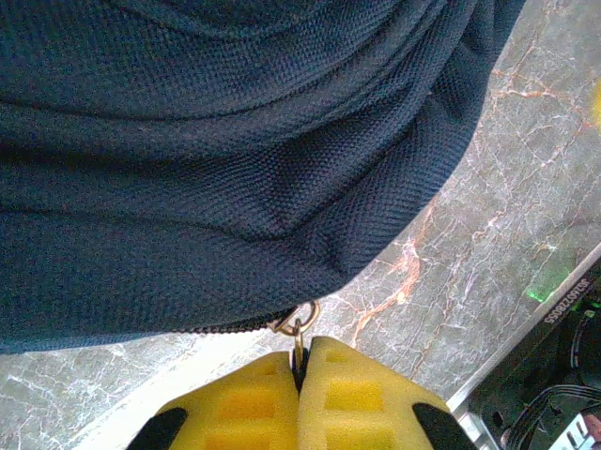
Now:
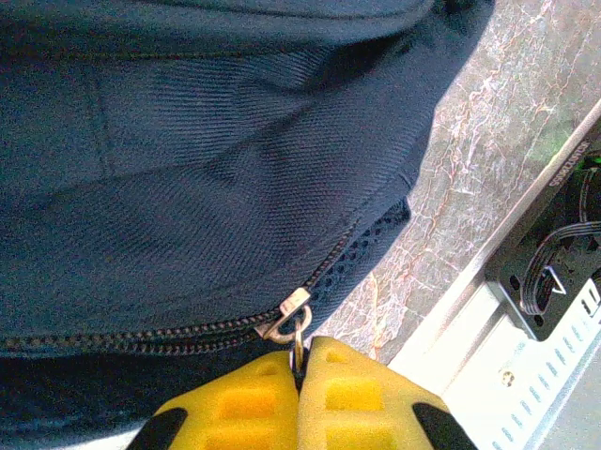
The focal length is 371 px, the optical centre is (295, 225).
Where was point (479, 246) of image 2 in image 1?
[465, 378]
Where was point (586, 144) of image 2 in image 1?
[586, 283]
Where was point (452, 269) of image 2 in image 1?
hidden
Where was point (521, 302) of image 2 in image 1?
[502, 439]
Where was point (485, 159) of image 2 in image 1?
[481, 295]
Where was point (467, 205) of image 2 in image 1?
[457, 339]
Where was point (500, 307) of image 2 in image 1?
[481, 438]
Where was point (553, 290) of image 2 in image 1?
[537, 427]
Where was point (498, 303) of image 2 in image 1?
[479, 434]
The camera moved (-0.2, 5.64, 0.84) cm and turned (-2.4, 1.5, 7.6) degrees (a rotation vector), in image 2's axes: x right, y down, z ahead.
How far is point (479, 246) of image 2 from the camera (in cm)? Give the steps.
In image 1: (465, 378)
Lens distortion: small
Corrected for the turn = (465, 378) rotated by (2.4, -1.5, -7.6) degrees = (468, 336)
Disparity in y = 336 − 246 = 90 px
Pixels from centre = 336 − 225 = 111 px
Depth = (focal length × move down − pixels from centre × move ahead) ÷ disparity = (371 × 5.64 − 111 × 0.84) ÷ 90 = (2092.44 − 93.24) ÷ 90 = 1999.2 ÷ 90 = 22.2 cm
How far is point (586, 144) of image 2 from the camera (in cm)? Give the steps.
In image 1: (586, 283)
Lens distortion: small
Corrected for the turn = (586, 283) rotated by (2.4, -1.5, -7.6) degrees = (574, 229)
Disparity in y = 229 − 144 = 85 px
Pixels from centre = 229 − 225 = 4 px
Depth = (focal length × move down − pixels from centre × move ahead) ÷ disparity = (371 × 5.64 − 4 × 0.84) ÷ 85 = (2092.44 − 3.36) ÷ 85 = 2089.08 ÷ 85 = 24.6 cm
